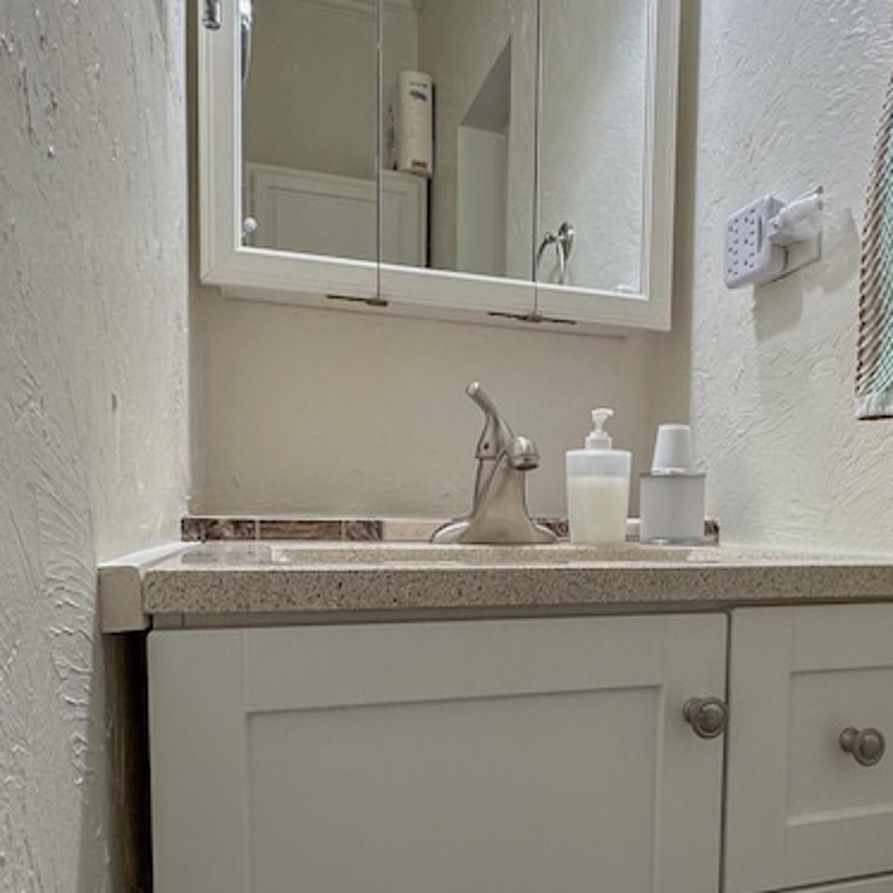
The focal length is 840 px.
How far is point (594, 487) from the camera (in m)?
1.057
